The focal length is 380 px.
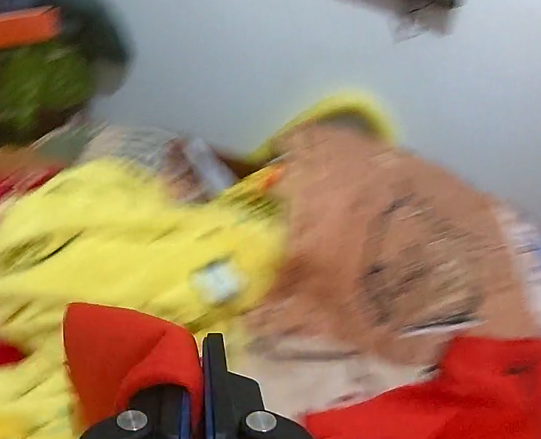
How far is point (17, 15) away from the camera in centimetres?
77.2

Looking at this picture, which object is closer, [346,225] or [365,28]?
[346,225]

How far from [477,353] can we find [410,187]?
0.827ft

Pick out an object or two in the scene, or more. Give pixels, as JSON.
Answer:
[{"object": "red sleeve cuff", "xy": [129, 353]}]

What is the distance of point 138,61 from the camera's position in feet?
4.139

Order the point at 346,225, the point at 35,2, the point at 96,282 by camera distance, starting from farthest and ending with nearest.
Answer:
the point at 35,2 → the point at 346,225 → the point at 96,282

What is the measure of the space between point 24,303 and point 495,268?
61.6cm

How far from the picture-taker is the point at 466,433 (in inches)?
12.80

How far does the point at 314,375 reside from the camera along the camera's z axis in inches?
15.31

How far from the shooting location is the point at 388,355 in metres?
0.428

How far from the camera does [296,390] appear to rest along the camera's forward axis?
36.8cm

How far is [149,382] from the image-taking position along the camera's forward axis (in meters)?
0.090

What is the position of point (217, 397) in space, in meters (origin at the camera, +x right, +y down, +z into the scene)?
(-0.012, 0.045, 0.088)

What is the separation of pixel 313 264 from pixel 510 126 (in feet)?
3.837

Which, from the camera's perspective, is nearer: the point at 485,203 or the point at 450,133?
the point at 485,203

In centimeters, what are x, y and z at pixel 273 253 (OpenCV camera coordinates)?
(0.3, 3.5, 40.7)

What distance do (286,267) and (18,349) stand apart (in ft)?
0.902

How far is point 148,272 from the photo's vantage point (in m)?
0.305
